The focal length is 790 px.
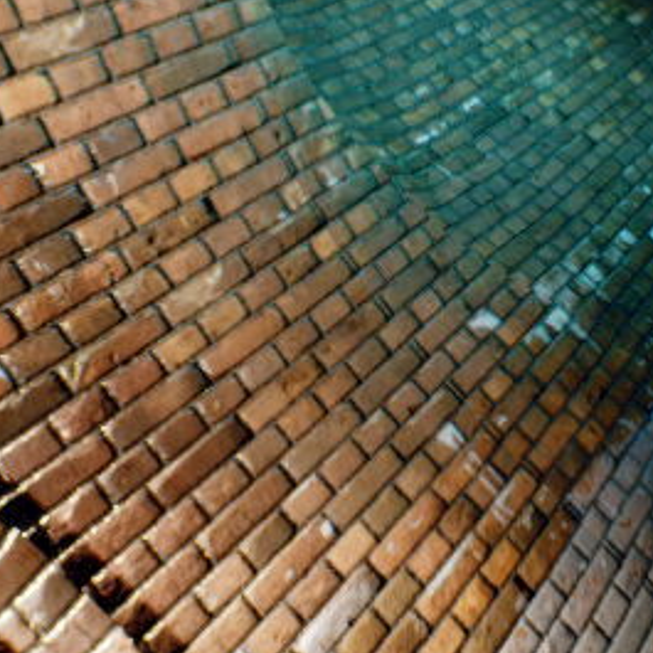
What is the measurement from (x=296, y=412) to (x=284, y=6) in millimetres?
2004

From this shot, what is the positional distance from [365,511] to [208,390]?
1.87 ft

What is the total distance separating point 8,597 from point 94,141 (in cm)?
112

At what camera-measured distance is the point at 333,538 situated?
2261mm

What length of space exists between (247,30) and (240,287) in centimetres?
80

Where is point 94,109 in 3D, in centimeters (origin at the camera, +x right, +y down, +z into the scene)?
(-59, -57, 219)

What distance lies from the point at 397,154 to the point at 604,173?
3.58ft

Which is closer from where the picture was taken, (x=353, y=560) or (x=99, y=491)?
(x=99, y=491)

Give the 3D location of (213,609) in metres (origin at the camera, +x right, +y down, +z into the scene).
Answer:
(-0.26, 0.71, 2.08)

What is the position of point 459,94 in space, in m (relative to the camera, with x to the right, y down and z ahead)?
(0.63, -1.07, 3.54)

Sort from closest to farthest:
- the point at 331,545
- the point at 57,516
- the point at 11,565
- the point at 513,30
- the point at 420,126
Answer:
1. the point at 11,565
2. the point at 57,516
3. the point at 331,545
4. the point at 420,126
5. the point at 513,30

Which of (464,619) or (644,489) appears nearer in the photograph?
(464,619)

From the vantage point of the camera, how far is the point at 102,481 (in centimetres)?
209

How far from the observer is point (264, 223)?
2484 mm

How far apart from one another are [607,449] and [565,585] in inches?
21.4

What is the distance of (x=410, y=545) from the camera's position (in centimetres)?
232

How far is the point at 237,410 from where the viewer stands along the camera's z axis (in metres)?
2.30

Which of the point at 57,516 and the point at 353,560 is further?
the point at 353,560

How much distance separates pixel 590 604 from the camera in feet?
7.86

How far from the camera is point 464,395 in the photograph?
2621 millimetres

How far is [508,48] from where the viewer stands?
3.85 m

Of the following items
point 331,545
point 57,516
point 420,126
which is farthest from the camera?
point 420,126

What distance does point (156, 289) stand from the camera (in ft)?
7.43
